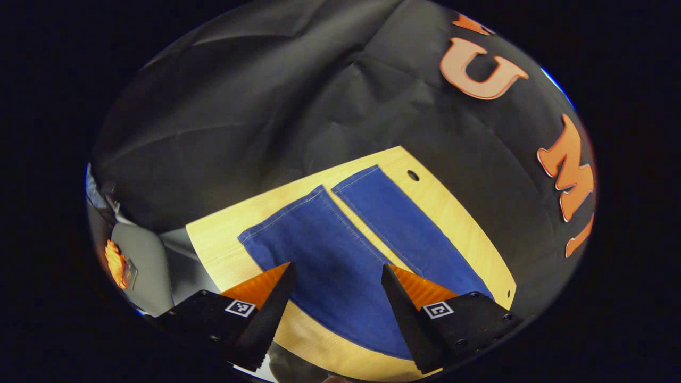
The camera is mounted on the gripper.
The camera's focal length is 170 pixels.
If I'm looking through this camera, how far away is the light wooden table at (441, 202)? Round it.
Roughly 22 inches
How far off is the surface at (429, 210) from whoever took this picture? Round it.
Roughly 19 inches
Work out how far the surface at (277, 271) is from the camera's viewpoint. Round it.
Roughly 5 inches
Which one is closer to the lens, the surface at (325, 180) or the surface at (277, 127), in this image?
The surface at (325, 180)
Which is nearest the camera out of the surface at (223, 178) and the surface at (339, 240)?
The surface at (339, 240)
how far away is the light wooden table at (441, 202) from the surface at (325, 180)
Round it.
Roughly 17 inches
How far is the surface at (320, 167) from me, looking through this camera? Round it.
Roughly 34 inches
